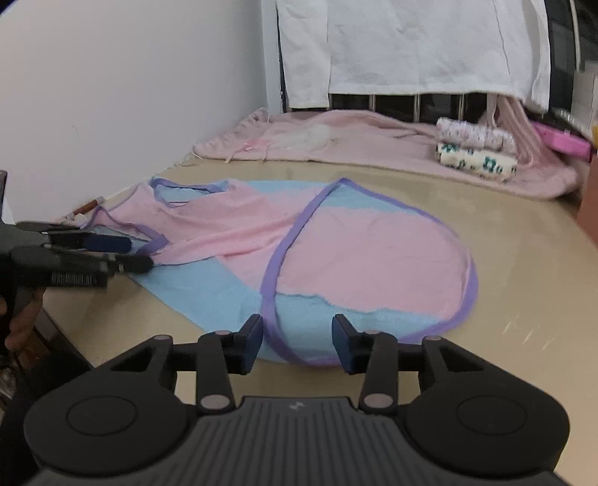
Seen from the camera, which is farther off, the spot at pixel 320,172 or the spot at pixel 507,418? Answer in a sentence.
The spot at pixel 320,172 lies farther out.
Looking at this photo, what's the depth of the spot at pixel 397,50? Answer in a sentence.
The camera is 556 millimeters from the spot at pixel 397,50.
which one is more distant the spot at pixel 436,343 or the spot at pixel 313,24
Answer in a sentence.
It would be the spot at pixel 313,24.
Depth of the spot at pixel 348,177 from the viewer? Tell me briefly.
451 millimeters or so.
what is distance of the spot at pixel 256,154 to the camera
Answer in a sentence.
It's 577 millimeters away.
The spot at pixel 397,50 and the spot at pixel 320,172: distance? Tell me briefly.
Close to 452 millimeters.
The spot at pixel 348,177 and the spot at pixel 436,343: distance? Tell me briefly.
roughly 402 millimeters
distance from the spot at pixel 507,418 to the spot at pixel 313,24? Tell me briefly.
Straight line: 846 millimeters.
